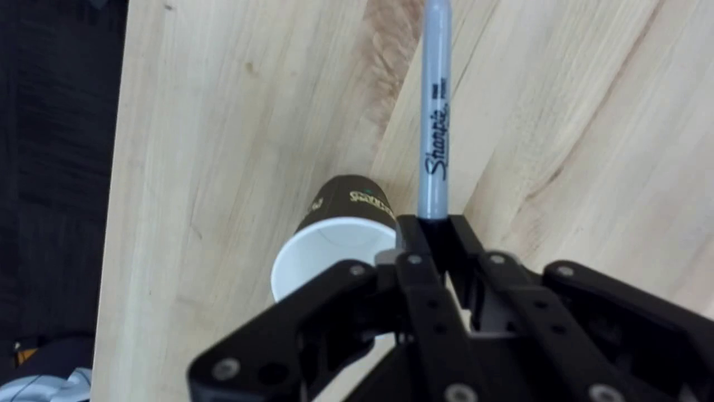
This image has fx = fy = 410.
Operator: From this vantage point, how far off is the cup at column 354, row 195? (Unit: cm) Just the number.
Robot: 27.6
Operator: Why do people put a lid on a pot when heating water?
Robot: A lid keeps the heat in, so the water boils sooner.
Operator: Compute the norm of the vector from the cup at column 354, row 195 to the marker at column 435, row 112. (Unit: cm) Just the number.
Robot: 12.7
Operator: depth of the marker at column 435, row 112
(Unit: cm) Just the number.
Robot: 15.7
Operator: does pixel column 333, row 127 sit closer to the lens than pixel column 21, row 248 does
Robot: Yes
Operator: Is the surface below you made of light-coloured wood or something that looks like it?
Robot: Yes, it is.
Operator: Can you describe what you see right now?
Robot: My black gripper is holding a grey Sharpie marker above a light wooden surface, with a dark paper cup with a white inside close by.
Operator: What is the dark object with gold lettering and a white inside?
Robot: It's a paper cup.
